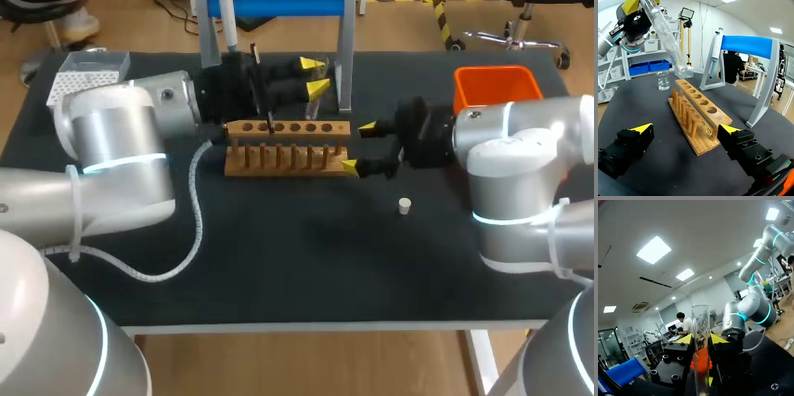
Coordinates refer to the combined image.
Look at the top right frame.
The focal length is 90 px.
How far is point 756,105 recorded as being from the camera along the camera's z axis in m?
0.221

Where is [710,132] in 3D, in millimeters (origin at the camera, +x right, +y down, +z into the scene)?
(36, 86, 215)

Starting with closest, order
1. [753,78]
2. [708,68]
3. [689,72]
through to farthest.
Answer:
[708,68], [689,72], [753,78]

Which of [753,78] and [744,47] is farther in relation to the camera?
[753,78]

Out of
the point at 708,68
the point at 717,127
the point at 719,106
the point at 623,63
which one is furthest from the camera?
the point at 623,63

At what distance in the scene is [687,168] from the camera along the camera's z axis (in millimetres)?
143

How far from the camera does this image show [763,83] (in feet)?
8.962

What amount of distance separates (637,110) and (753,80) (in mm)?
3947

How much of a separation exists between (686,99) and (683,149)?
0.641ft

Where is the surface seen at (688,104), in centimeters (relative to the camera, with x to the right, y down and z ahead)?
(-2.5, 2.2, 32.0)

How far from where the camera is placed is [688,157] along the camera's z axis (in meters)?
0.166

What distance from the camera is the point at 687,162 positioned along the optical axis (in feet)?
0.507

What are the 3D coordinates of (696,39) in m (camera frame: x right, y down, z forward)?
(0.059, -1.666, 2.205)

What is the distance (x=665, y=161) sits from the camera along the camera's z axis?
0.150 meters

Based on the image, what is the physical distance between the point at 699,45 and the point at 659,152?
2730 mm

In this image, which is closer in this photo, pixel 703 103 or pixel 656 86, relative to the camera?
pixel 703 103

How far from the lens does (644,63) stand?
70.31 inches

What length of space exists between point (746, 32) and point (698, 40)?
2788mm

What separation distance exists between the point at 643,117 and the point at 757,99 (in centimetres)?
50.6

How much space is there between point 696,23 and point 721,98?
8.651ft

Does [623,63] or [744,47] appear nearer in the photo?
[744,47]

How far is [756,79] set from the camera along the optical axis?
3.338 metres

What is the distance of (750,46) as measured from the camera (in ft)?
0.730
